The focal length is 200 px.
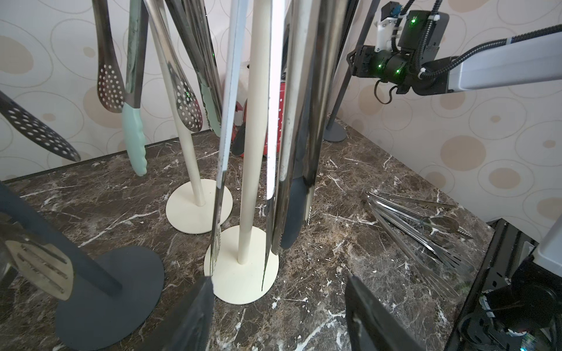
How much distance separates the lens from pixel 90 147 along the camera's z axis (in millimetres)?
493

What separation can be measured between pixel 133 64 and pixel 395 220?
1.878ft

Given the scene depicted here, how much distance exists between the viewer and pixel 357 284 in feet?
0.280

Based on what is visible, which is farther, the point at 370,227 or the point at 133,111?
the point at 370,227

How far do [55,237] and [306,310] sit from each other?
0.348 metres

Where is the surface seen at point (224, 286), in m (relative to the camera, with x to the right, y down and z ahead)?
(-0.093, 0.181, 0.339)

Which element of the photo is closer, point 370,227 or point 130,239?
point 130,239

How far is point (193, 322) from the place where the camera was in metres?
0.073

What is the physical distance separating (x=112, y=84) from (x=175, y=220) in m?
0.268

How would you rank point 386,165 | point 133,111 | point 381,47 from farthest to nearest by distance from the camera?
point 386,165
point 381,47
point 133,111

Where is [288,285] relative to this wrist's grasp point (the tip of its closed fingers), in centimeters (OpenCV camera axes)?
(1.8, 13.9, 26.6)

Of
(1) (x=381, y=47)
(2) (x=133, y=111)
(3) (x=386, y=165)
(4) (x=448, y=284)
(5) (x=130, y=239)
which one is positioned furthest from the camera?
(3) (x=386, y=165)

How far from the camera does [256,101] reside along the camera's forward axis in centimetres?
15.4

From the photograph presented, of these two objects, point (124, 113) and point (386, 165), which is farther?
point (386, 165)

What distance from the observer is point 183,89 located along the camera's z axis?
211 millimetres

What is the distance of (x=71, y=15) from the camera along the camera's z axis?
1.169 feet

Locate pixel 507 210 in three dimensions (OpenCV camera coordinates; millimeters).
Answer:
(656, 94, 561)

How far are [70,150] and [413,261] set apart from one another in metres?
0.585

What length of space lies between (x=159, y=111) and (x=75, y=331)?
46.5 centimetres

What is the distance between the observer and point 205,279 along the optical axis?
0.290 feet

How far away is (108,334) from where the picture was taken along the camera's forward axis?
276mm

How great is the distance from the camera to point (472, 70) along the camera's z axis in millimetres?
326

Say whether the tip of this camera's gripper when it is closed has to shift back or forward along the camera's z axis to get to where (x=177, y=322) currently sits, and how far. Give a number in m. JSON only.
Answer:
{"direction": "back", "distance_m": 0.030}

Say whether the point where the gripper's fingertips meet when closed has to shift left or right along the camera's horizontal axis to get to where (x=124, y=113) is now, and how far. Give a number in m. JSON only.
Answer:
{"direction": "left", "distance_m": 0.171}

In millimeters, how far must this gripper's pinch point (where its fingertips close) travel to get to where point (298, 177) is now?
111

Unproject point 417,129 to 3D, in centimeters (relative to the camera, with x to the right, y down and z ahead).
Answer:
(47.7, -14.7, 67.3)

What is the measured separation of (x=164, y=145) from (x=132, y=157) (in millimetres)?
344
